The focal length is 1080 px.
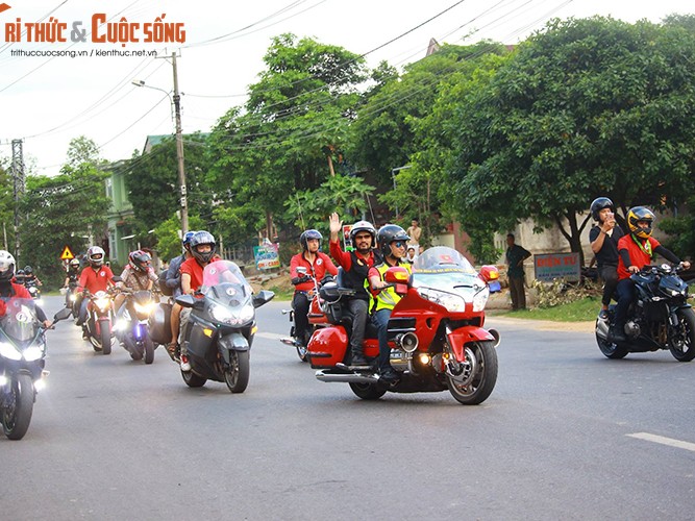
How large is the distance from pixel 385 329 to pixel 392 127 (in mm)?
37378

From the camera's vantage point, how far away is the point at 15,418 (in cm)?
887

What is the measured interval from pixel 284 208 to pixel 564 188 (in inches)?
1286

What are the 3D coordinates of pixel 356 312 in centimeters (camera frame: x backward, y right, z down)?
(-1005, 9, 48)

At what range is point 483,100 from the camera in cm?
2439

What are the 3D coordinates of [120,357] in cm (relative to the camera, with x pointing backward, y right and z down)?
(-1800, -379, 162)

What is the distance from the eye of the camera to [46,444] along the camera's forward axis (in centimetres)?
882

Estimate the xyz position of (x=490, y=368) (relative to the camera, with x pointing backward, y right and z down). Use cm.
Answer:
(-889, 118, 89)

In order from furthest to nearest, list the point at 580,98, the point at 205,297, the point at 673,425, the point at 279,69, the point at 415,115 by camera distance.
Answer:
the point at 279,69
the point at 415,115
the point at 580,98
the point at 205,297
the point at 673,425

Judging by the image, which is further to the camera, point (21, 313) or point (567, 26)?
point (567, 26)

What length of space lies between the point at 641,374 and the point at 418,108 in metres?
35.1

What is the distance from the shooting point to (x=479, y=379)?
29.6 ft

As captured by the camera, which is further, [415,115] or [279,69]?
[279,69]

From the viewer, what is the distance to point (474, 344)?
9006 millimetres

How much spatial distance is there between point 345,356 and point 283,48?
149ft

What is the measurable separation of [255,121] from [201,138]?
80.9ft

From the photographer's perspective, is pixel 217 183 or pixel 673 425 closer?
pixel 673 425

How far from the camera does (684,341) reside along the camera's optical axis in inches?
465

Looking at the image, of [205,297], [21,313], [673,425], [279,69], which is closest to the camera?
[673,425]

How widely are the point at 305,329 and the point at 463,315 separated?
223 inches

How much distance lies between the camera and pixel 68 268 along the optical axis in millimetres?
26486

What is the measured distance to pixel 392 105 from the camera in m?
46.4

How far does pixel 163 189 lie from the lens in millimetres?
79941
